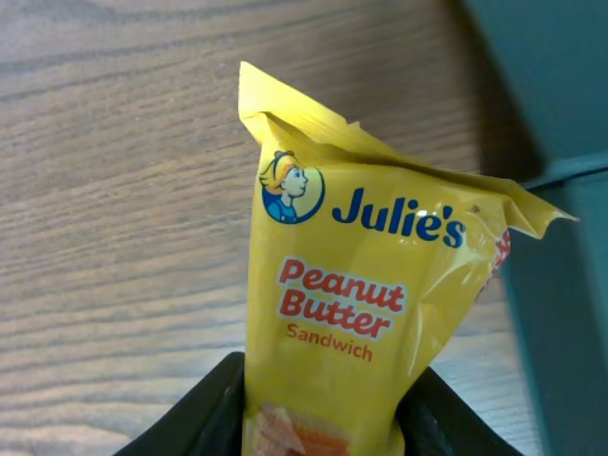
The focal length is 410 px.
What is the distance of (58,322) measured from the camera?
0.231 metres

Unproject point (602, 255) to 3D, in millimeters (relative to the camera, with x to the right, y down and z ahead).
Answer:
(137, 13, 182)

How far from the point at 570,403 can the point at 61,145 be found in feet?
0.955

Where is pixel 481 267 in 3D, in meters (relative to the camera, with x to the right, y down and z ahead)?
(0.031, 0.007, 0.071)

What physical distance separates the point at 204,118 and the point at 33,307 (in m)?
0.142

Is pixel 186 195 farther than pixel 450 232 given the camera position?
Yes

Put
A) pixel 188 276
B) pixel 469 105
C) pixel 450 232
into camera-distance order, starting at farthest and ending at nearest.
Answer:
pixel 188 276, pixel 469 105, pixel 450 232

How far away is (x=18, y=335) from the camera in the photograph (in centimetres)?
23.5

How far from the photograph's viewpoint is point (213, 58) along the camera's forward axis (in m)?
0.216

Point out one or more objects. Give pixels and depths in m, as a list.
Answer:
- yellow peanut butter packet [343,291]: 0.073 m

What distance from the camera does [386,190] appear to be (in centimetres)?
7.2

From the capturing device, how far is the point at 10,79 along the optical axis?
0.776 ft

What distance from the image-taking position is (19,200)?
0.235 metres

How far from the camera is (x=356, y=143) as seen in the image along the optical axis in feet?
0.245

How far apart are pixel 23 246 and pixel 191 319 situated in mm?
106

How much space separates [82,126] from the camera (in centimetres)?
22.9

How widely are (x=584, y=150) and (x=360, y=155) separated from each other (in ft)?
0.271
